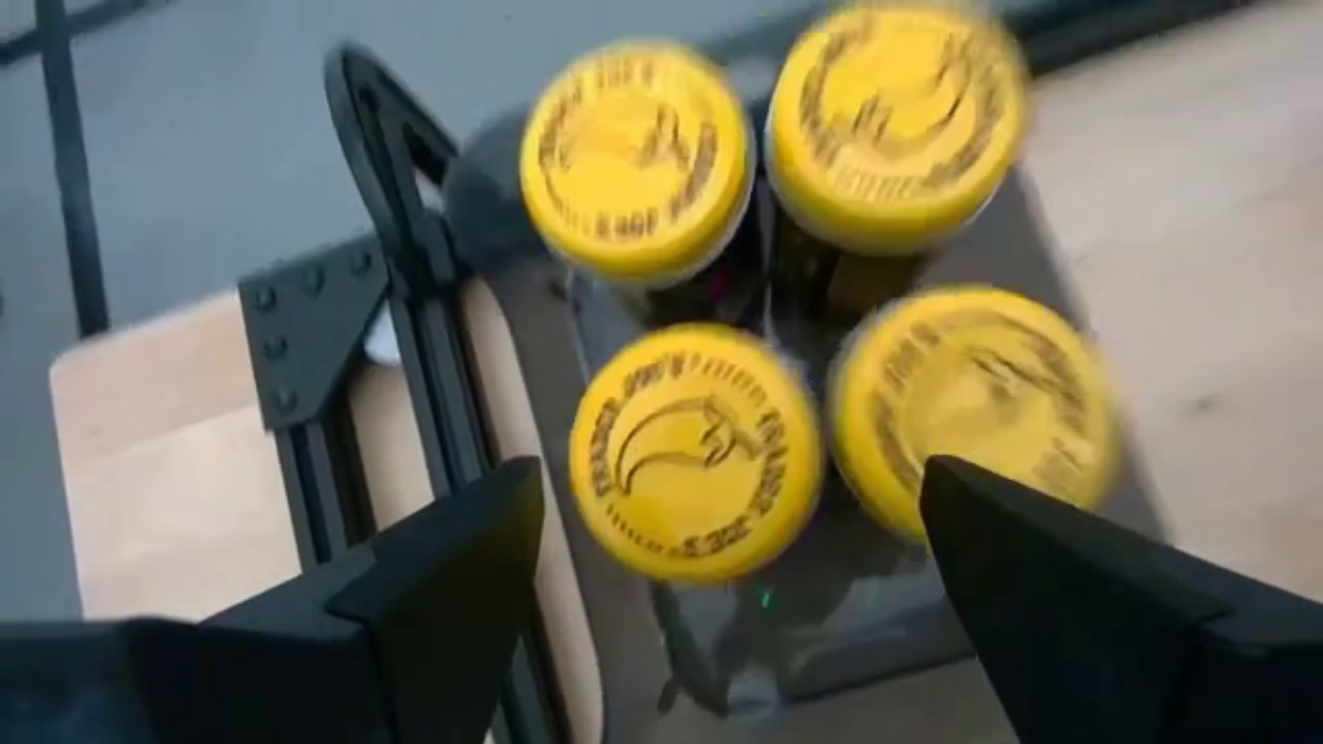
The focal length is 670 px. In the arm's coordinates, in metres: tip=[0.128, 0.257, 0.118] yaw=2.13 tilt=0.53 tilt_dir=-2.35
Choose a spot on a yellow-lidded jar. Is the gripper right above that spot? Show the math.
Yellow-lidded jar: pixel (695, 437)
Where the gripper would land: (731, 495)
Gap right in the image ≈ -0.007 m
Gap up in the image ≈ 0.010 m
Image right, in the arm's axes = (cos(yaw), sin(yaw)) = (cos(2.13), sin(2.13)) = (-0.531, 0.848)
Image up, in the arm's axes = (-sin(yaw), cos(yaw)) = (-0.848, -0.531)
Move = gap right × image right + gap up × image up = -0.007 × (-0.531, 0.848) + 0.010 × (-0.848, -0.531) = (-0.005, -0.011) m
Target = tip + move = (0.128, 0.257) + (-0.005, -0.011) = (0.123, 0.246) m
Distance to move = √((-0.005)² + (-0.011)²) = 0.012 m
Lined up (within 0.02 m)? 0.012 < 0.02, so yes
